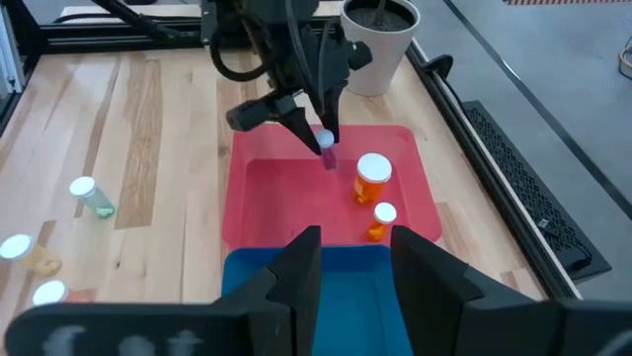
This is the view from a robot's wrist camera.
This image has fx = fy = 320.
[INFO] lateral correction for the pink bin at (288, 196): left
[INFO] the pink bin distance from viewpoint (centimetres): 47.7
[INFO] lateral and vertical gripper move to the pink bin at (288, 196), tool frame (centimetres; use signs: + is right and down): [-5.9, 12.9]
